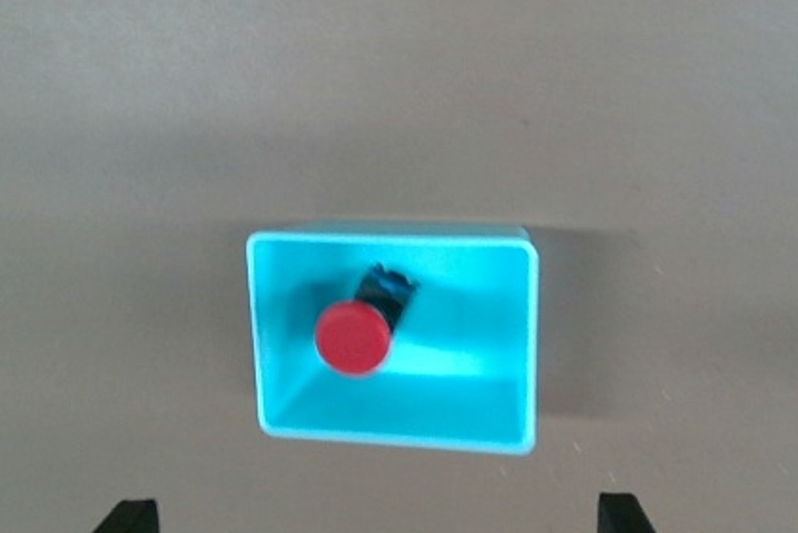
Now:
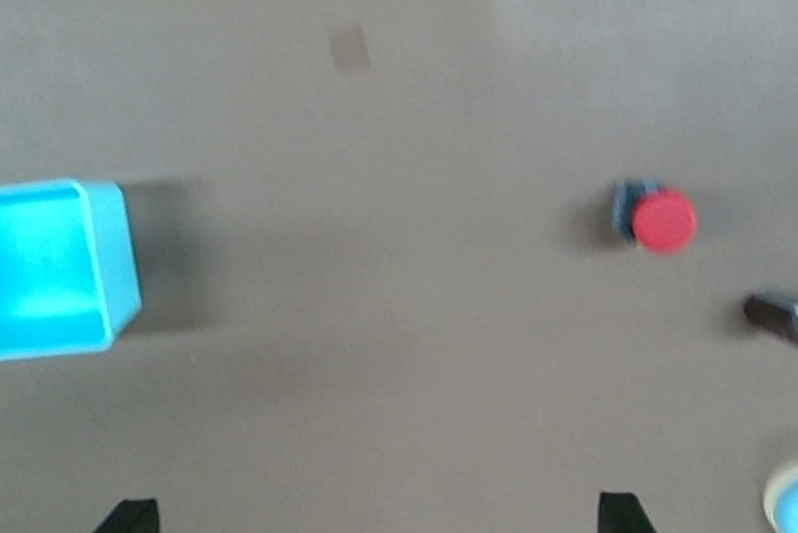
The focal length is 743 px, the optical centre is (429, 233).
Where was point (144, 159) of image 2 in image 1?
[565, 197]
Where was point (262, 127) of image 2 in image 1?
[734, 175]
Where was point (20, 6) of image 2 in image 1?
out of view
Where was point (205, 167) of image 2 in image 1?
[644, 217]
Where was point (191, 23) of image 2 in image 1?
[665, 29]
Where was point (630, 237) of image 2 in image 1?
out of view
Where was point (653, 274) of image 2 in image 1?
out of view
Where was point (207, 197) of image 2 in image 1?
[639, 256]
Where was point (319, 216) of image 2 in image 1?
[786, 299]
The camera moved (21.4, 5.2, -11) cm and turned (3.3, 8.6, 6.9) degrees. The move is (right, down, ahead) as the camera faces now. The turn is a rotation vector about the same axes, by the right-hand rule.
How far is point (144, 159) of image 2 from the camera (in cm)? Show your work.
In image 1: (565, 197)
Lens distortion: small
Corrected for the turn = (565, 197) rotated by (-3.3, -8.6, -6.9) degrees = (449, 231)
Disparity in x = 449 − 144 = 305 px
Pixels from centre = 449 − 429 = 20 px
Depth = (focal length × move right − pixels from centre × move ahead) / disparity = (743 × 21.4 − 20 × (-11)) / 305 = (15900.2 − (-220)) / 305 = 16120.2 / 305 = 52.9 cm
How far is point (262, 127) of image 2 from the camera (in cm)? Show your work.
In image 1: (734, 175)
Lens distortion: small
Corrected for the turn = (734, 175) rotated by (-3.3, -8.6, -6.9) degrees = (604, 192)
Disparity in x = 604 − 262 = 342 px
Pixels from centre = 604 − 429 = 175 px
Depth = (focal length × move right − pixels from centre × move ahead) / disparity = (743 × 21.4 − 175 × (-11)) / 342 = (15900.2 − (-1925)) / 342 = 17825.2 / 342 = 52.1 cm
